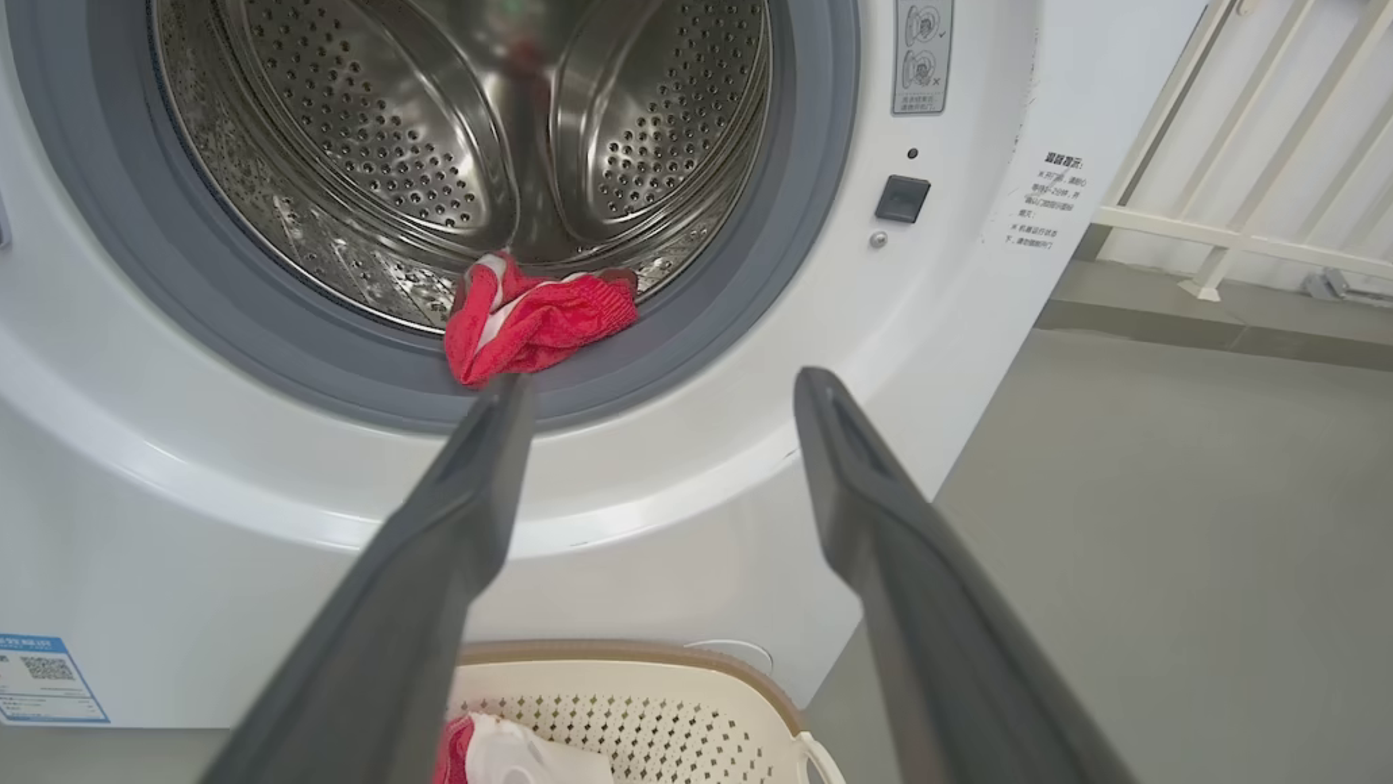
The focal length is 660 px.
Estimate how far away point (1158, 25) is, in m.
0.28
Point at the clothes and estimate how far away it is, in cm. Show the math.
Pixel: (535, 316)
Opposite edges: (444, 331), (632, 280)
Span in the image = sqrt((632 - 444)^2 + (331 - 280)^2) = 195 px
Real span ≈ 11.3 cm
Distance = focal length * real span / span in the image = 660 * 11.3 / 195 = 38.2 cm
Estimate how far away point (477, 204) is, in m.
0.69
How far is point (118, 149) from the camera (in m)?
0.27
